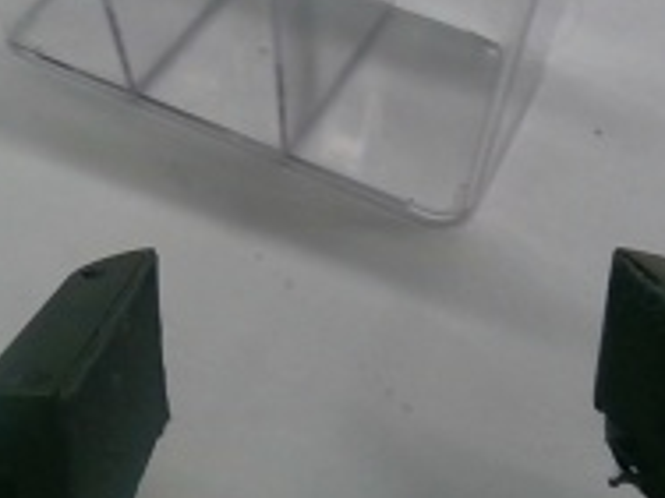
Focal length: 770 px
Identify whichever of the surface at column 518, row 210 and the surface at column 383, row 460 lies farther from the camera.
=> surface at column 518, row 210
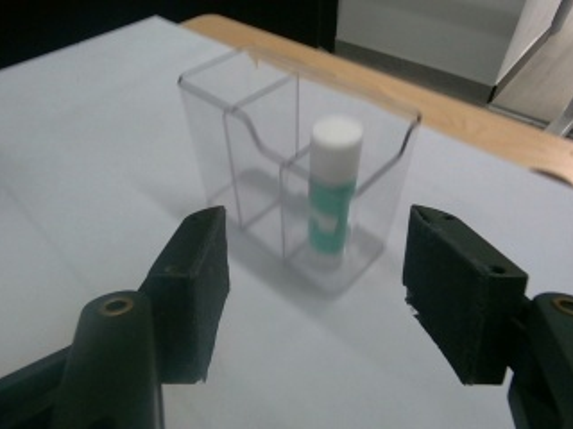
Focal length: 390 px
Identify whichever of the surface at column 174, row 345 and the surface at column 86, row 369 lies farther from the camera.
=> surface at column 174, row 345
